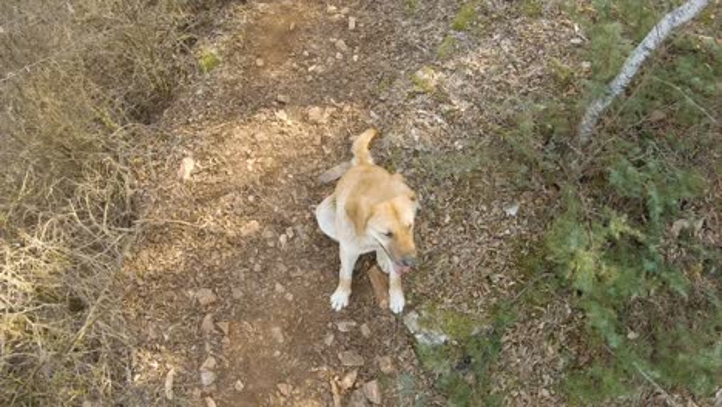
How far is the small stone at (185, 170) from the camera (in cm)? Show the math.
Edges: (190, 156), (182, 180)
True size ≈ 20.5 cm
Apparent size = √((190 - 182)² + (180 - 156)²) = 25 px
Focal length ≈ 630 px
Depth = focal length × true size / apparent size = 630 × 20.5 / 25 = 516.6 cm
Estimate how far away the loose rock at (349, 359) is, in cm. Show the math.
Edges: (338, 359), (363, 357)
True size ≈ 16.9 cm
Apparent size = √((363 - 338)² + (359 - 357)²) = 25 px
Depth = focal length × true size / apparent size = 630 × 16.9 / 25 = 425.9 cm
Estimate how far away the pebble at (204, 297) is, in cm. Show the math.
Edges: (194, 296), (216, 296)
True size ≈ 16.0 cm
Apparent size = 216 - 194 = 22 px
Depth = focal length × true size / apparent size = 630 × 16.0 / 22 = 458.2 cm
